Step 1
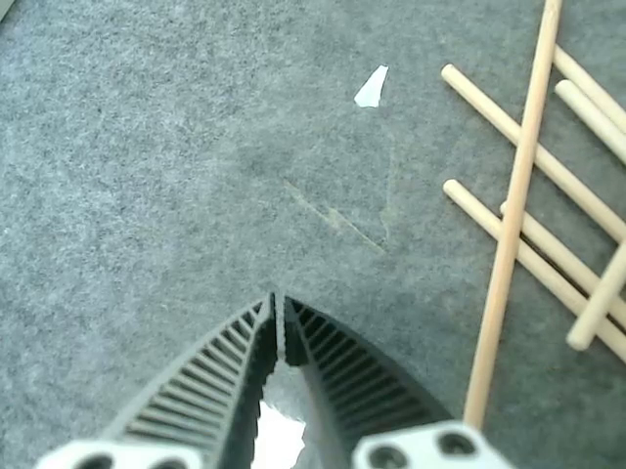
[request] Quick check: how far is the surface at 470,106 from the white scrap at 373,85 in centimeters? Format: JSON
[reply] {"value_cm": 3.2}
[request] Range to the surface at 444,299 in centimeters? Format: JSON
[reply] {"value_cm": 14.0}
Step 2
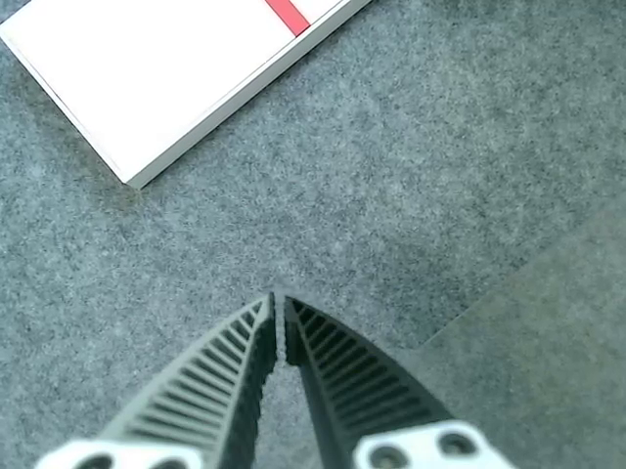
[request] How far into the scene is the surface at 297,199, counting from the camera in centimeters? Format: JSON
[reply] {"value_cm": 23.5}
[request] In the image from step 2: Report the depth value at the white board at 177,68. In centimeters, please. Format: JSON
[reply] {"value_cm": 22.1}
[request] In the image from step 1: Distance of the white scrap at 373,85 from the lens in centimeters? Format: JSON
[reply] {"value_cm": 15.1}
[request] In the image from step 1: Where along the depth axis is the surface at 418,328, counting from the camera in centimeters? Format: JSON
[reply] {"value_cm": 14.0}
